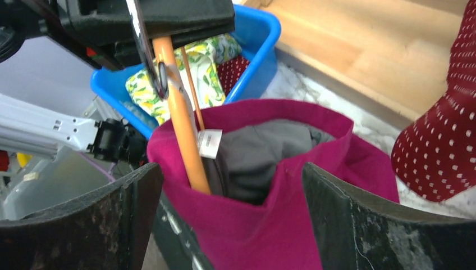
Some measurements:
> The blue bin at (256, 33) sideways from the fingers: how far in centimetres? Write numbers in words.
Right by four centimetres
> Along the tool's pointing axis, how far past the tip is the blue bin in centimetres? Write numbers in words.
Thirty-eight centimetres
